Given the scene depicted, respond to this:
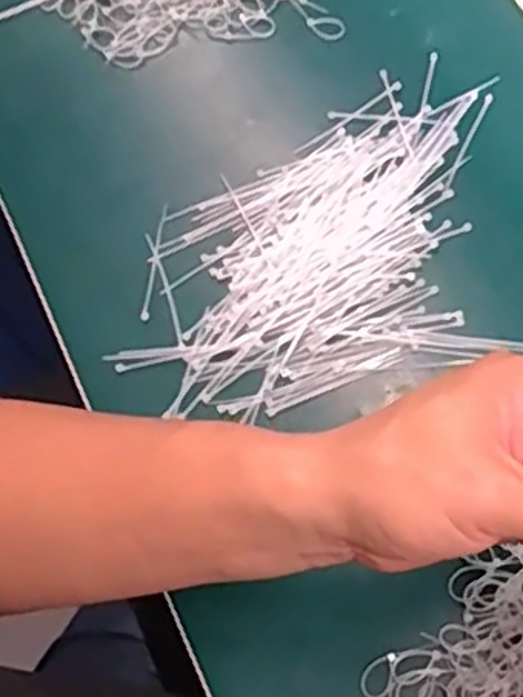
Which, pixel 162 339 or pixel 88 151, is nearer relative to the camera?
pixel 162 339

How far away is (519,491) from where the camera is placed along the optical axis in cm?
28.6

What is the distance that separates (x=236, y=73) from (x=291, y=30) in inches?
1.93

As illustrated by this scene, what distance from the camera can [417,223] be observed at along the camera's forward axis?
49.5 cm

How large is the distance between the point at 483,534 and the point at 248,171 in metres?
0.31

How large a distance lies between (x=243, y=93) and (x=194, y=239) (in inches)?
4.20

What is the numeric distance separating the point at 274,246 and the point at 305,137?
7.9cm

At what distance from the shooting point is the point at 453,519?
0.29 m

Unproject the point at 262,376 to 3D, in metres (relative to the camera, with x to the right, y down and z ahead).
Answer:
(0.002, 0.016, 0.471)

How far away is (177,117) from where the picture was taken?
21.94 inches

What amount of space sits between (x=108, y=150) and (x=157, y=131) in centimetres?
3.2

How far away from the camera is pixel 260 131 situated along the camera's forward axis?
542 millimetres

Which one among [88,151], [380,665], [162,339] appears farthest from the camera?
[88,151]

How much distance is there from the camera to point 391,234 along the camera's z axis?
494 millimetres

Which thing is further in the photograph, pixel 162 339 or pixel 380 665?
pixel 162 339

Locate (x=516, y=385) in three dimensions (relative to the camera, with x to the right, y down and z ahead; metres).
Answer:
(0.091, 0.013, 0.302)

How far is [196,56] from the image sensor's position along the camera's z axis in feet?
1.91

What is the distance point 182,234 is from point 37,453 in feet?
0.63

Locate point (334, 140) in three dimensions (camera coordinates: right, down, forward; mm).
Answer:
(46, -124, 531)

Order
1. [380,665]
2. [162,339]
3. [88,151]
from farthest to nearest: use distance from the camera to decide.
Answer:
[88,151] → [162,339] → [380,665]

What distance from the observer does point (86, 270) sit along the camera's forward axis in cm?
51.4

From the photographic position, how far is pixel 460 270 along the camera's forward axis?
48.1 cm
